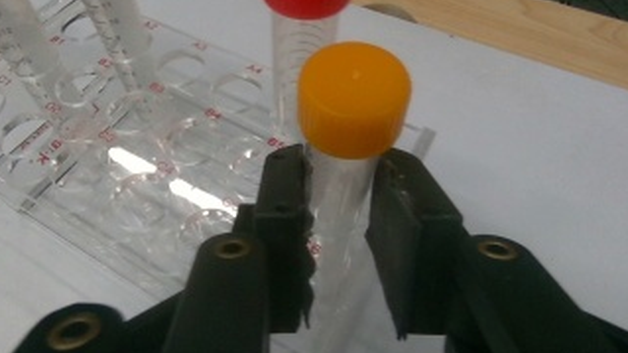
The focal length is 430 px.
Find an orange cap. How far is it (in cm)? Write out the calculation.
Location: (353, 85)
Endpoints: (337, 157), (365, 44)
Size in the image = √((365 − 337)² + (157 − 44)²) = 116 px
True size ≈ 1.8 cm
Depth = focal length × true size ÷ size in the image = 430 × 1.8 ÷ 116 = 6.7 cm
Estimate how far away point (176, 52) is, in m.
0.156
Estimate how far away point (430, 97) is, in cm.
23.7
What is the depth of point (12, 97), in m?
0.144
